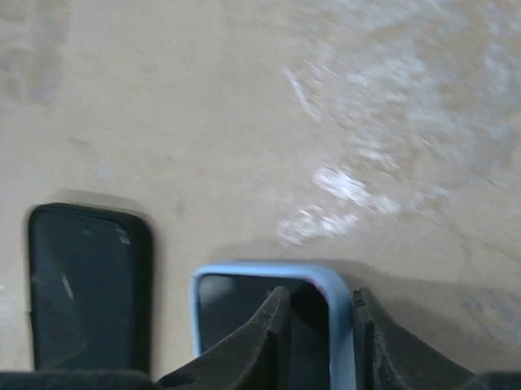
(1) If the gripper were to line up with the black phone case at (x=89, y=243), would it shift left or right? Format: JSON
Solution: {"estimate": "left"}
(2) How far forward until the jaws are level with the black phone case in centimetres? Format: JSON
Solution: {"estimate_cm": 4.9}
